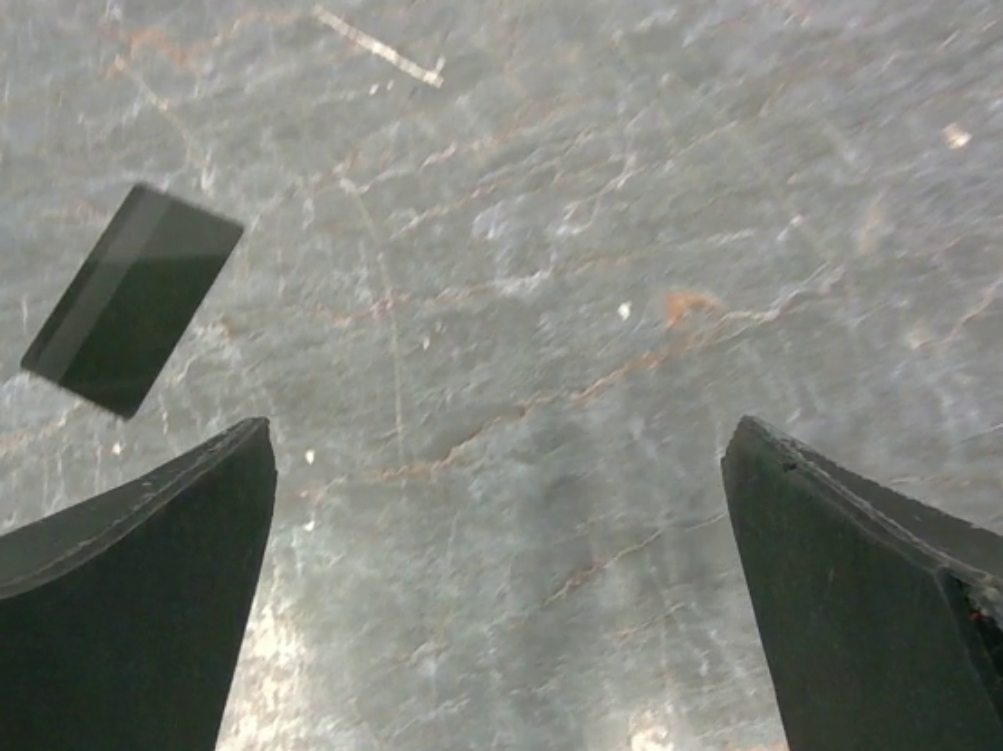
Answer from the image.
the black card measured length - 84 mm
